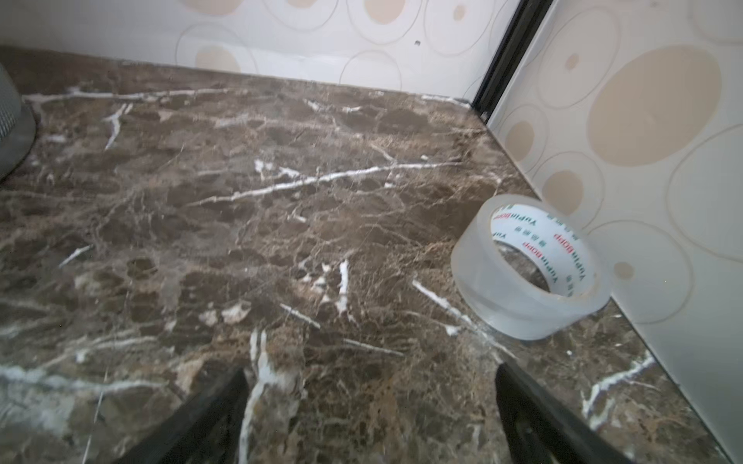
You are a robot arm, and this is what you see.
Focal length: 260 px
How far left or right of the fingertips is the tape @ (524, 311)? Give it in inches.
Answer:
3.9 inches to the right.
How far ahead of the fingertips is the tape, measured along the gripper's pointing direction? Give it in inches.
Answer:
2.5 inches.
